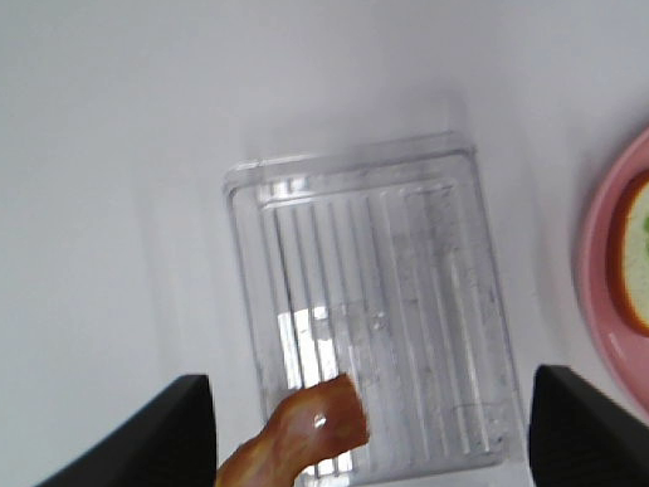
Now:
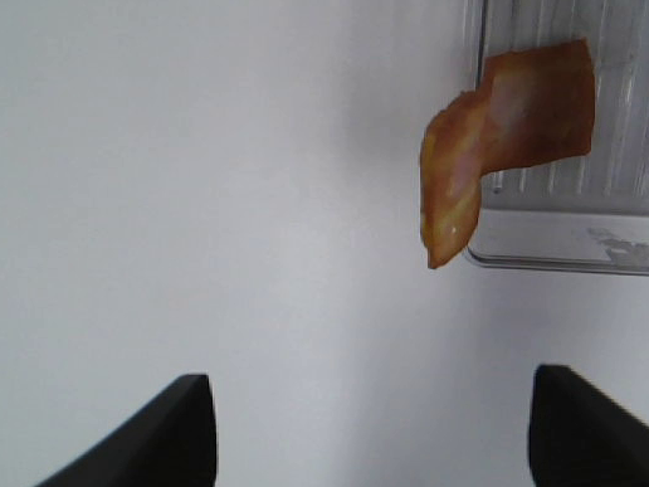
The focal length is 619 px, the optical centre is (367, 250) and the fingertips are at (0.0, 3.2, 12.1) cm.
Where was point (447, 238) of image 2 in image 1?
out of view
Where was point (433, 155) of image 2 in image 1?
out of view
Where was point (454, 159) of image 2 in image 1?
[243, 483]
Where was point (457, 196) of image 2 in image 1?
out of view
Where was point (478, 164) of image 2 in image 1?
[270, 475]
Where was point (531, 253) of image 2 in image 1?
out of view
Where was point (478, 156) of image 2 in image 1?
[267, 472]
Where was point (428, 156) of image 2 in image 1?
out of view
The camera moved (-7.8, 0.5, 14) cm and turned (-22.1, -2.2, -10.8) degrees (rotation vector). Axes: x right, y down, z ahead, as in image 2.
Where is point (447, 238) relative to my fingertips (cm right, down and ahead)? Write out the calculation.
In image 1: out of view, so can't triangulate
Estimated depth ≈ 17.0 cm
Right of the camera = (x - centre x) * depth / focal length = (447 - 367) * 17.0 / 619 = 2.2 cm
Down from the camera = (y - centre y) * depth / focal length = (238 - 250) * 17.0 / 619 = -0.3 cm
From the fingertips = (right, down, depth) - fingertips = (2.2, -0.3, 17.0) - (0.0, 3.2, 12.1) = (2.2, -3.5, 4.9) cm
Would the fingertips close on that exact spot? no
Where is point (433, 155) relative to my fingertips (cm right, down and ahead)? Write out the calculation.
In image 1: out of view, so can't triangulate
Estimated depth ≈ 16.0 cm
Right of the camera = (x - centre x) * depth / focal length = (433 - 367) * 16.0 / 619 = 1.7 cm
Down from the camera = (y - centre y) * depth / focal length = (155 - 250) * 16.0 / 619 = -2.5 cm
From the fingertips = (right, down, depth) - fingertips = (1.7, -2.5, 16.0) - (0.0, 3.2, 12.1) = (1.7, -5.7, 3.9) cm
Would the fingertips close on that exact spot? no
